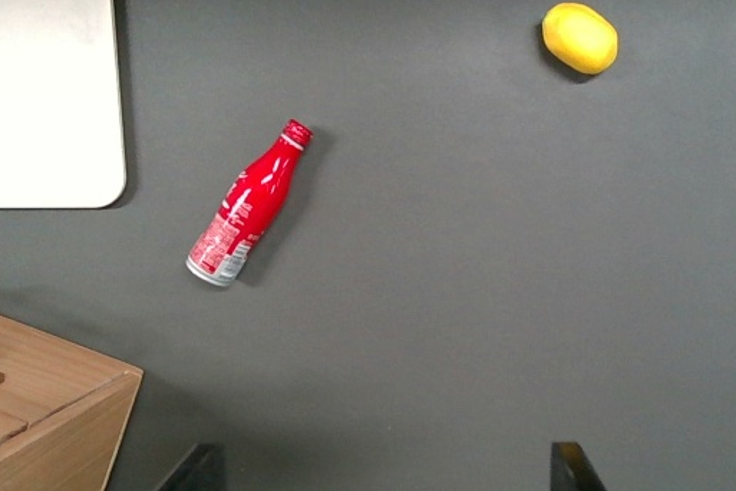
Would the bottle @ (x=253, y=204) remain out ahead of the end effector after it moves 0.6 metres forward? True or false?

false

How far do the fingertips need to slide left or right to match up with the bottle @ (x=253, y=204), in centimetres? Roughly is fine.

left 16 centimetres

